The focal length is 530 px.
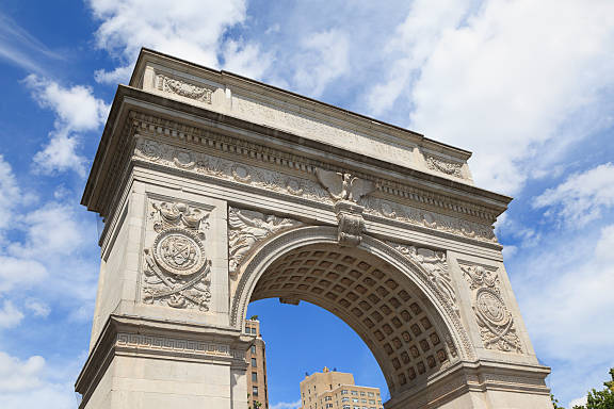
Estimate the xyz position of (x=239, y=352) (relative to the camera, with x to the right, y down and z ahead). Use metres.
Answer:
(-1.72, 3.75, 13.59)

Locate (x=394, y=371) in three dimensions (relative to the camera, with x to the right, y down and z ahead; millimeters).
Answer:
(3332, 6321, 20343)

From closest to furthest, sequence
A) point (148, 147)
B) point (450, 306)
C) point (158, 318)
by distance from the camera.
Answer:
point (158, 318), point (148, 147), point (450, 306)

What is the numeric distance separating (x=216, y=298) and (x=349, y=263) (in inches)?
238

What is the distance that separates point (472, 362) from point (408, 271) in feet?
11.5

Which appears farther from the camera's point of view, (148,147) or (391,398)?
(391,398)

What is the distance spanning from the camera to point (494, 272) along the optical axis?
2034 centimetres

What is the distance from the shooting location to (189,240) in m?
14.5

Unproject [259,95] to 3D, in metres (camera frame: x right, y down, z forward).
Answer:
(-1.72, -3.96, 19.29)

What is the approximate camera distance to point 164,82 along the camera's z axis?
17.4m

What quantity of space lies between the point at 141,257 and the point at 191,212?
6.74 ft

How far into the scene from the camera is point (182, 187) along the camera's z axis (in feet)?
50.2

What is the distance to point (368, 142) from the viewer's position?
2106 cm

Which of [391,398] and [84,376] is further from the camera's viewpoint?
[391,398]

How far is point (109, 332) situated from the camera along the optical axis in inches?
488

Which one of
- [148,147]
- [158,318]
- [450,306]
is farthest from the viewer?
[450,306]

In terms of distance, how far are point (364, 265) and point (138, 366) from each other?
8.92 metres

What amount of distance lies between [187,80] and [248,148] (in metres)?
3.32

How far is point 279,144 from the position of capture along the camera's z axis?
17475mm

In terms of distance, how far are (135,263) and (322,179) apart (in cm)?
711

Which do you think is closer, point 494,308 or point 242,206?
point 242,206

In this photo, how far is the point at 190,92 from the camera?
17.7 metres

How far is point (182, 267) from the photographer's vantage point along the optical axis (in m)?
14.0
